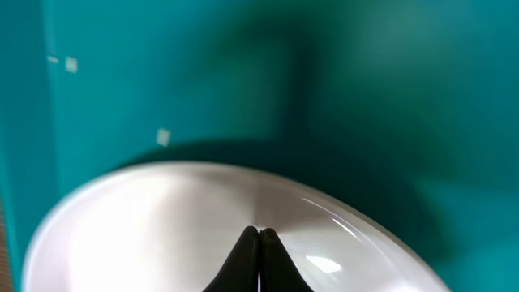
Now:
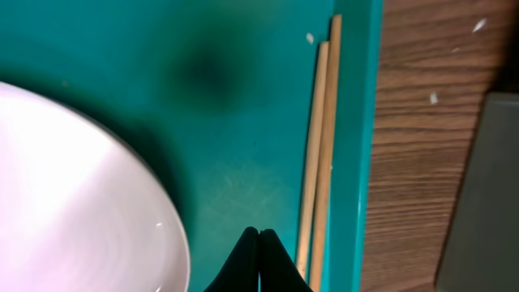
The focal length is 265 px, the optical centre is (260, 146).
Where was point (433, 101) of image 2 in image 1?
out of view
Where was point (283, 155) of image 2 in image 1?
out of view
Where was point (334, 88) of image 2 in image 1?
out of view
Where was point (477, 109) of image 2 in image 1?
out of view
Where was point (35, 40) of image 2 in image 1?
[394, 163]
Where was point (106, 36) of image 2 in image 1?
[484, 186]
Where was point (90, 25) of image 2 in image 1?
[472, 169]
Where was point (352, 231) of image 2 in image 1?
out of view
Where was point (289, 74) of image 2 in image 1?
out of view
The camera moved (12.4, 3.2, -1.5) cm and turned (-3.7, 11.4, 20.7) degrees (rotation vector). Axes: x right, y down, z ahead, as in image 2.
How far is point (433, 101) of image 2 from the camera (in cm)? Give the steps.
Same point in image 1: out of view, so can't triangulate
Depth ~ 14.9 cm
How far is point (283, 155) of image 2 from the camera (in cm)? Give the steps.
Same point in image 1: out of view, so can't triangulate
Depth ~ 14.8 cm
